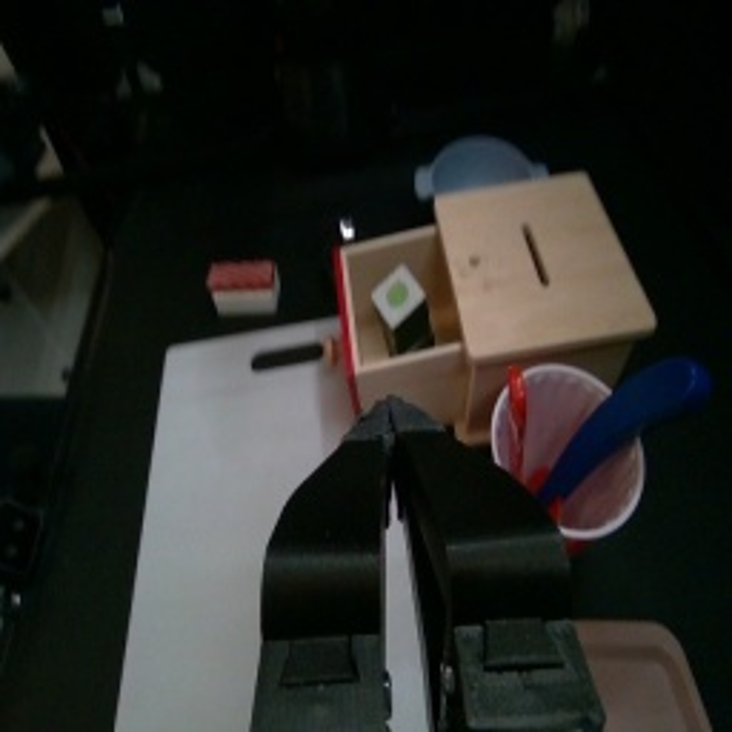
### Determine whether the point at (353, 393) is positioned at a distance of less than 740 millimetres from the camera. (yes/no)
yes

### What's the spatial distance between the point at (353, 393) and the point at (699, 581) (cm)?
31

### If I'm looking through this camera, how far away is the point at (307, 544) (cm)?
7

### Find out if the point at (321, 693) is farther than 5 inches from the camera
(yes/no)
no

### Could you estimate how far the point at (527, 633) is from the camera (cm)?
7

